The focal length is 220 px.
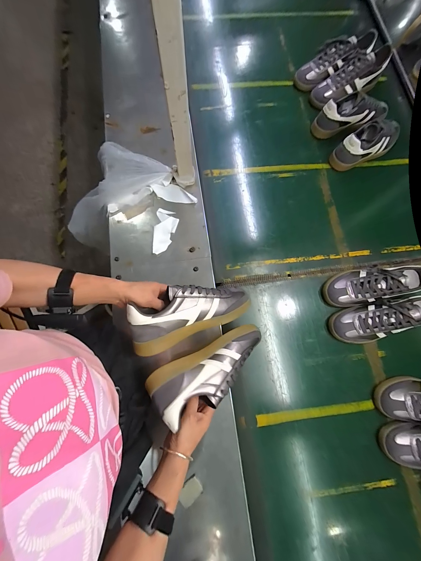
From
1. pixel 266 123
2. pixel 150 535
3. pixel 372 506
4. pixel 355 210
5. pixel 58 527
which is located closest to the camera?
pixel 58 527

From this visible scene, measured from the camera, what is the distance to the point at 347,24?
0.986m

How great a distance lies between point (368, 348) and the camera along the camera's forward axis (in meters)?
0.581

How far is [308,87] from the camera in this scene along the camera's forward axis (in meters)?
0.776

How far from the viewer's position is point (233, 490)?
473mm

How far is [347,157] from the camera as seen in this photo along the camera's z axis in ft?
2.183

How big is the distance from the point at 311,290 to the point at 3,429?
0.635m

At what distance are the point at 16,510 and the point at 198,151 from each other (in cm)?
82.8

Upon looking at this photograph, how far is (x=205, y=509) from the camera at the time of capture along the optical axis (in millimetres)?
467

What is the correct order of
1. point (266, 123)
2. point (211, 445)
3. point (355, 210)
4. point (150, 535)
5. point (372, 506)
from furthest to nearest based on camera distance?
point (355, 210)
point (266, 123)
point (372, 506)
point (211, 445)
point (150, 535)

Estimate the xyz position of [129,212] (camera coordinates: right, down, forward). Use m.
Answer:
(-0.230, -0.195, 0.616)

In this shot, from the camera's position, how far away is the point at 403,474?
49.7 centimetres

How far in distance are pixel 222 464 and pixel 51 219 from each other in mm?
1584

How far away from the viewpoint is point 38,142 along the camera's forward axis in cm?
149.7

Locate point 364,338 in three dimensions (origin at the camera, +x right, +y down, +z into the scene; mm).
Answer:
(393, 148, 553)

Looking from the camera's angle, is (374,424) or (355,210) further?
(355,210)

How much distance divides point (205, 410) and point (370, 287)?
49.6cm

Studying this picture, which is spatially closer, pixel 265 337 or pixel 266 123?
pixel 265 337

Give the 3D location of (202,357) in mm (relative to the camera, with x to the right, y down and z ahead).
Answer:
(-16, 151, 426)

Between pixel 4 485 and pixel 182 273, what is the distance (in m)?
0.462

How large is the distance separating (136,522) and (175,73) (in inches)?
27.76

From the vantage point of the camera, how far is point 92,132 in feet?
4.948

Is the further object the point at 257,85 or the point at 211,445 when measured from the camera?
the point at 257,85
